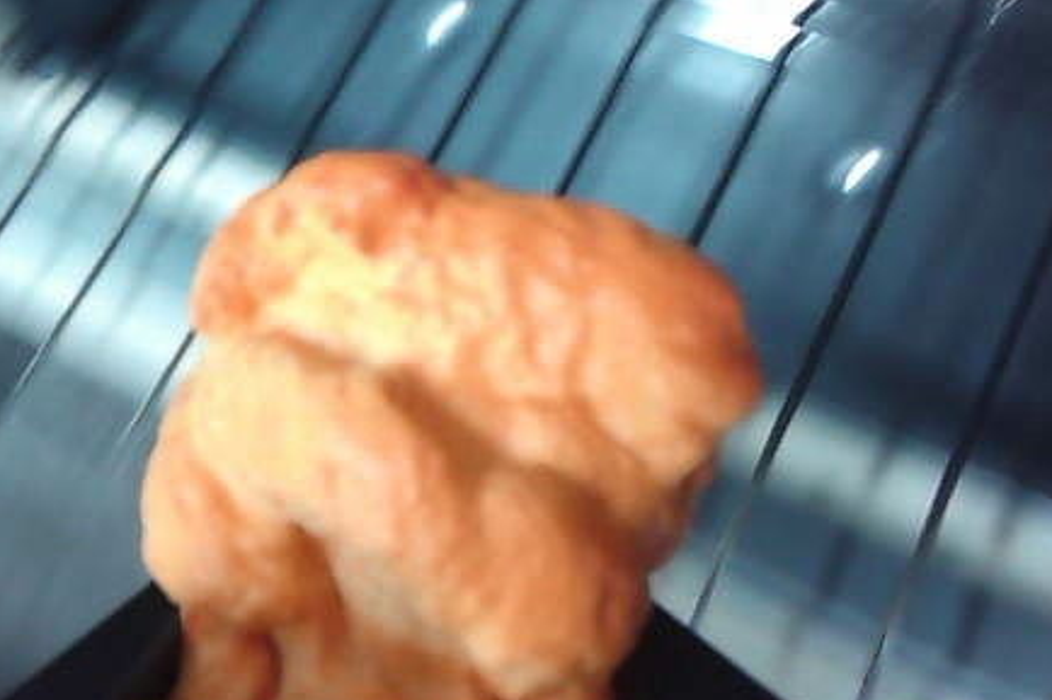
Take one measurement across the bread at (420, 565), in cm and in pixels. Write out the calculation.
Real span ~ 4.5 cm
Edges: (143, 494), (643, 622)
Apparent span = sqrt((643 - 143)**2 + (622 - 494)**2) = 516 px
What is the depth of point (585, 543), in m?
0.086
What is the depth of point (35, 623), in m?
0.259
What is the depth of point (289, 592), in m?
0.091
